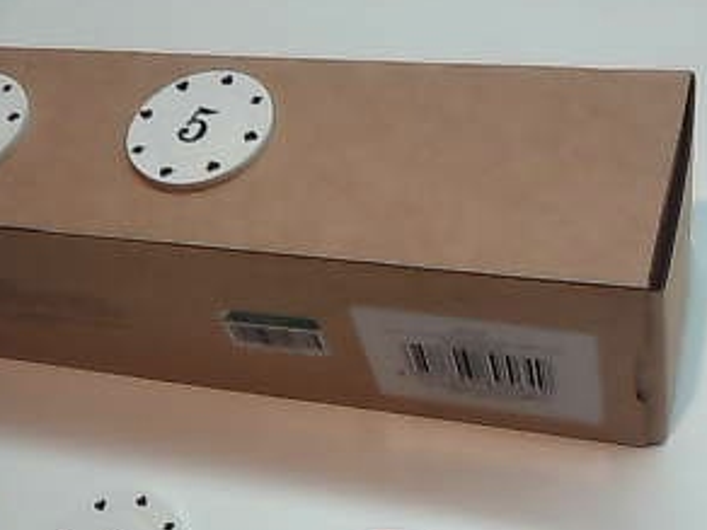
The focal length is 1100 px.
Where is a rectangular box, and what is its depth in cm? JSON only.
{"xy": [449, 243], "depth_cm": 24.4}
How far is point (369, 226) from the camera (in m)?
0.252
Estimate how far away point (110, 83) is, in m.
0.297
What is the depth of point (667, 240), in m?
0.234
